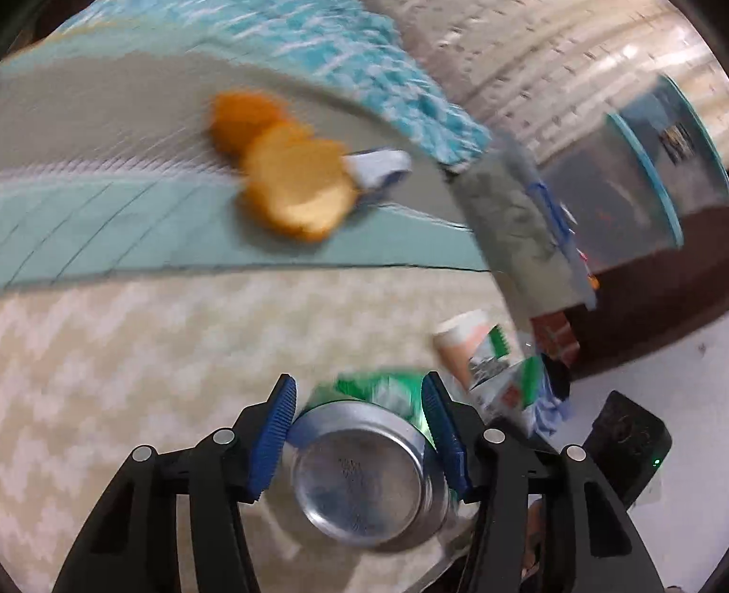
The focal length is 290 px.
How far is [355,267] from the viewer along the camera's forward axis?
0.847 feet

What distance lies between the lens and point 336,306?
222 millimetres

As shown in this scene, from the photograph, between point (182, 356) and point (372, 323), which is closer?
point (182, 356)

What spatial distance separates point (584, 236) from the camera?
1.808ft

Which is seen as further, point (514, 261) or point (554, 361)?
point (554, 361)

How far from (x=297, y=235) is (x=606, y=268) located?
0.724 m

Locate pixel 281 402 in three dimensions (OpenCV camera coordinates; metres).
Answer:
(-0.029, 0.036, 0.093)

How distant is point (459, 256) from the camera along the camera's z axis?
1.421ft

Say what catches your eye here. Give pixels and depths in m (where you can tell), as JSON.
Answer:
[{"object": "green drink can", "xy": [362, 472]}, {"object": "wrapper", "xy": [501, 371], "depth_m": 0.172}]

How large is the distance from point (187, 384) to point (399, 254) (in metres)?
0.247

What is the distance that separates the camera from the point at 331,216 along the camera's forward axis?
0.219 meters

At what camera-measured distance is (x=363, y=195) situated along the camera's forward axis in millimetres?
247

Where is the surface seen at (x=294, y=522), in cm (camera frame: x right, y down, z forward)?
(-4.0, 13.0, 12.8)

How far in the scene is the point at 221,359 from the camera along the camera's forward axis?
147 millimetres

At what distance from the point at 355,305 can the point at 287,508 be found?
0.520ft

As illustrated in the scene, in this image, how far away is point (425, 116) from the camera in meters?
0.718

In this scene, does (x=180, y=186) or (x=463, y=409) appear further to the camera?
(x=180, y=186)

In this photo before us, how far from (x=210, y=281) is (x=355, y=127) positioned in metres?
0.350
